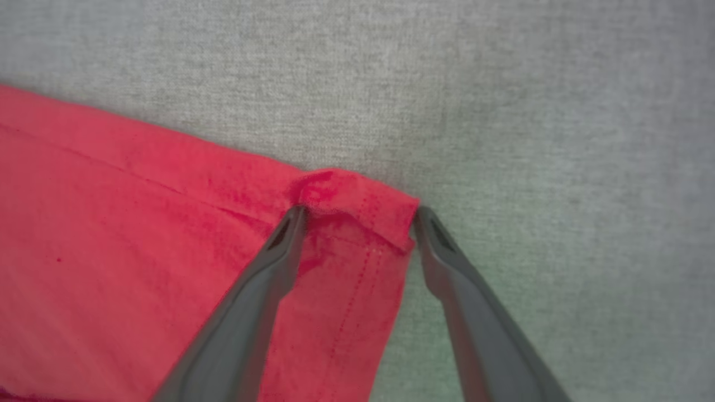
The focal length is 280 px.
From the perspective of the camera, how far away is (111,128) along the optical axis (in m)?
0.11

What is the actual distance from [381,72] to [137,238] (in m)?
0.12

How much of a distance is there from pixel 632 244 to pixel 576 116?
49 millimetres

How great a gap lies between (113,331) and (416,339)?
0.13 meters

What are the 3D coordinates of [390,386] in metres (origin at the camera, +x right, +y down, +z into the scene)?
(0.014, 0.078, 0.112)

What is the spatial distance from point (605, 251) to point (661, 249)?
2.0cm

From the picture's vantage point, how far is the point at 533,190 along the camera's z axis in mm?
93

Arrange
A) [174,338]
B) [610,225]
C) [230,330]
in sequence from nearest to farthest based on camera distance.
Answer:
1. [230,330]
2. [610,225]
3. [174,338]

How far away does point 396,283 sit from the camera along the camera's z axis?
0.10m

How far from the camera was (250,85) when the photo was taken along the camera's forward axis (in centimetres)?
10.0

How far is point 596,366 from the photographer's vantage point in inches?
3.95

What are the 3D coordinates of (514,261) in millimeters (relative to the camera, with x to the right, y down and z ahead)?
(56, 22, 97)

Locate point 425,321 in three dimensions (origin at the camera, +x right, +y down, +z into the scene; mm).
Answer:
(26, 47, 105)

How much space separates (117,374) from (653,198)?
23.1 centimetres

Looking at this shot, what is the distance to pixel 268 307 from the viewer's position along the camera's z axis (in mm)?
73

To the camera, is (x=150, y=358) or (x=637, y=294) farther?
(x=150, y=358)

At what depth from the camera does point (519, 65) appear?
8.9 centimetres

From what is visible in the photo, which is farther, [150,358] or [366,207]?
[150,358]

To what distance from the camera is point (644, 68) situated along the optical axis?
8.5 cm

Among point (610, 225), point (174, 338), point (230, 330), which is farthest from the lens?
point (174, 338)

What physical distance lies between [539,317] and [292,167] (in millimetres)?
106

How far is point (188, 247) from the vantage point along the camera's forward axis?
0.11 meters

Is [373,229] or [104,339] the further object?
[104,339]
